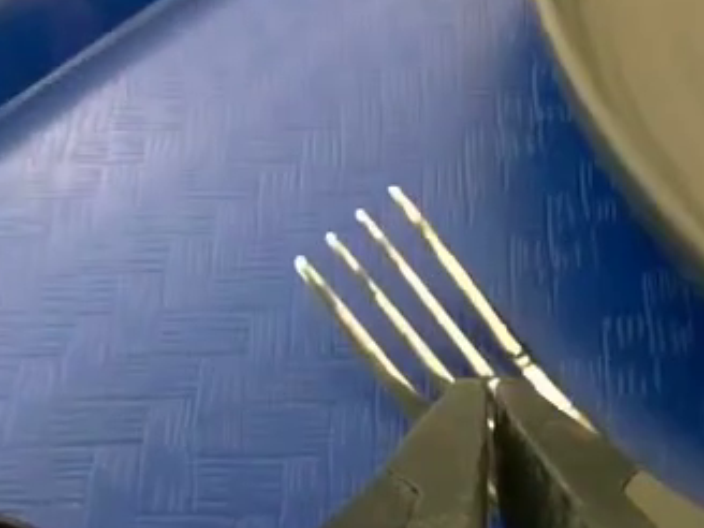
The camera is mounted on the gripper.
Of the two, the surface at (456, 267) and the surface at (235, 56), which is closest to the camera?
surface at (456, 267)
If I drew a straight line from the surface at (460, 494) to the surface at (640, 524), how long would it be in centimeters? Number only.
1.7
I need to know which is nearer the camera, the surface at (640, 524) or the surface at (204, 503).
surface at (640, 524)
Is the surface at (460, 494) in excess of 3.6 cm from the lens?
yes
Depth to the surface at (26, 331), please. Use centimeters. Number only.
15.5
